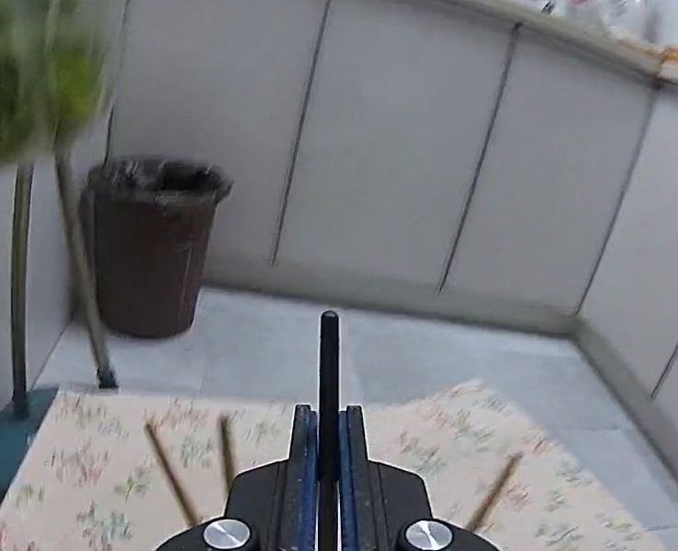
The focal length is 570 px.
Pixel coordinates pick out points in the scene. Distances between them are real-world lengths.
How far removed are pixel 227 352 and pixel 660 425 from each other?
36.46 inches

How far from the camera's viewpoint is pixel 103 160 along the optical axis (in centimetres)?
110.0

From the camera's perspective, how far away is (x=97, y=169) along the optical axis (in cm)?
99.8

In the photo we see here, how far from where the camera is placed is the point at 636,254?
122.5 cm

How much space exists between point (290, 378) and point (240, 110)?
0.551m

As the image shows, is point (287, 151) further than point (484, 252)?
No

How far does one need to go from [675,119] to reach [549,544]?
3.550ft

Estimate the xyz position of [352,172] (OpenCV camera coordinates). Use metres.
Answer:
(0.029, -0.221, 1.211)

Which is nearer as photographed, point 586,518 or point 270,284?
point 586,518

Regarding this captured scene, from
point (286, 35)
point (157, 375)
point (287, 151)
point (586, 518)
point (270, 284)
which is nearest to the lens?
point (586, 518)

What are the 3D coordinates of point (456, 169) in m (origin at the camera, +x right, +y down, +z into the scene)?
(0.261, -0.235, 1.231)

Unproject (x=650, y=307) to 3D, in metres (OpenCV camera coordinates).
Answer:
(0.704, 0.069, 1.144)

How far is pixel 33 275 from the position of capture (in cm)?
82.0

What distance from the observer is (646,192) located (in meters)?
1.211

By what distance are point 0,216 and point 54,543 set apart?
1.494 feet

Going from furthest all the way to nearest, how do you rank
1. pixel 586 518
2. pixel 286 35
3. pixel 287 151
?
1. pixel 287 151
2. pixel 286 35
3. pixel 586 518

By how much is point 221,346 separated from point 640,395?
0.926 metres

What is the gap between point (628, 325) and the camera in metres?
1.220

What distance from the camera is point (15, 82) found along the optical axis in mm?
152

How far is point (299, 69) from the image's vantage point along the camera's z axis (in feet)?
3.611

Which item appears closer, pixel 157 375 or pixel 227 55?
pixel 157 375

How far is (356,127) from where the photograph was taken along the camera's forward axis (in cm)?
116.7

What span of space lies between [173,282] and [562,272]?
0.948 meters
